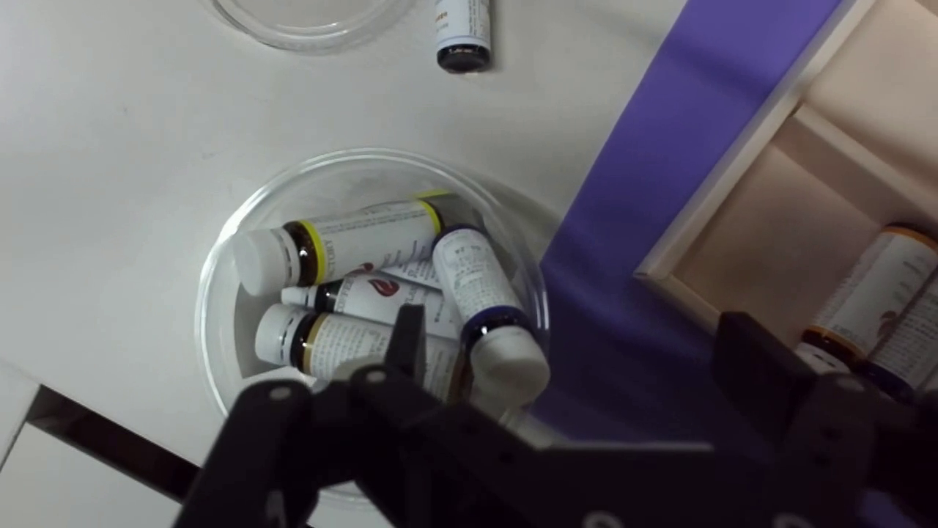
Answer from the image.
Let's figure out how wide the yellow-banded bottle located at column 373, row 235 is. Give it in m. Close to 0.022m.
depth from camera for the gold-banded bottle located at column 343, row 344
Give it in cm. The gold-banded bottle located at column 343, row 344 sits about 18.8cm away.
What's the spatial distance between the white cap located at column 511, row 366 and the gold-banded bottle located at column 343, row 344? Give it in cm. Best guess: 6.4cm.
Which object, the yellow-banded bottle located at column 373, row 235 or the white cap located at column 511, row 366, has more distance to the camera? The yellow-banded bottle sits farther back.
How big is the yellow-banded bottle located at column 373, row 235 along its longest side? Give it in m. I'd guess 0.078m.
